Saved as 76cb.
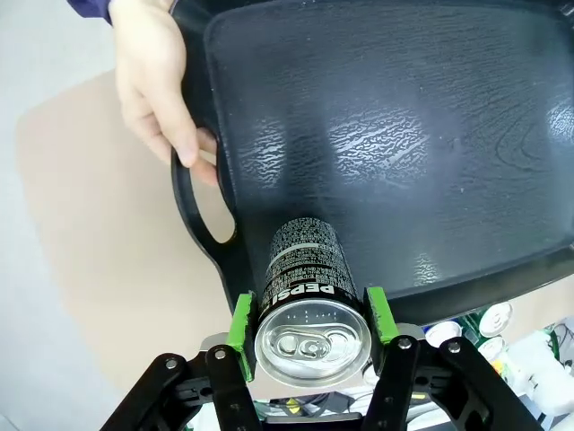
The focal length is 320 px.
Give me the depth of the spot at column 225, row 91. Approximately 23.4 cm.
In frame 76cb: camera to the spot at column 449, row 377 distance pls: Approximately 9.6 cm.
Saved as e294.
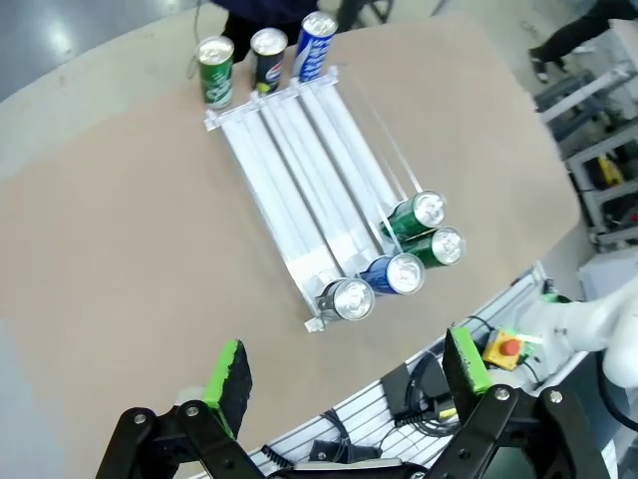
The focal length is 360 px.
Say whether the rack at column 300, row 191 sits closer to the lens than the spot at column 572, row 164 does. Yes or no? Yes.
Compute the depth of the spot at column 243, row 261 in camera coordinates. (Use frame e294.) Approximately 54.1 cm.
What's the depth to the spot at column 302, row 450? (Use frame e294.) Approximately 66.1 cm.
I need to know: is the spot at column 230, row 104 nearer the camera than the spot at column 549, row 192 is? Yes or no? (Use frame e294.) Yes.
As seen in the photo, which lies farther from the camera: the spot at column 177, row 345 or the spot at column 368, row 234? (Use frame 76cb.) The spot at column 177, row 345.
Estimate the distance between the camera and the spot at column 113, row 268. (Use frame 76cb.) Approximately 46.5 cm.
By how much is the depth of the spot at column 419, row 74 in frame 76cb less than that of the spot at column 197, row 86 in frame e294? 31.9 cm.
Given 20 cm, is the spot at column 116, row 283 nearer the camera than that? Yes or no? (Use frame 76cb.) No.
